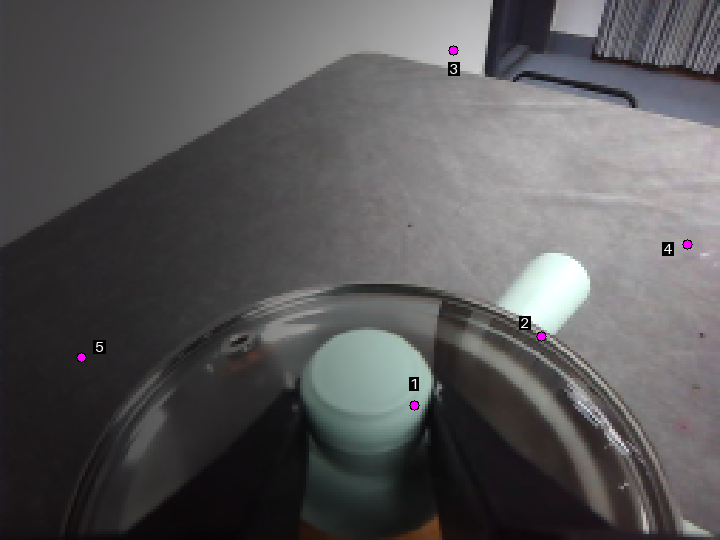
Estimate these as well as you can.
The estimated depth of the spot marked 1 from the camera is 10.9 centimetres.
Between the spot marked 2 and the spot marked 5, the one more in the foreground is the spot marked 2.
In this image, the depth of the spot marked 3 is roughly 110.9 centimetres.
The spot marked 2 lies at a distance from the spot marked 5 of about 31.3 centimetres.
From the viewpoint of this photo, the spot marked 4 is 45.1 centimetres away.
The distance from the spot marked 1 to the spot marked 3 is 113.4 centimetres.
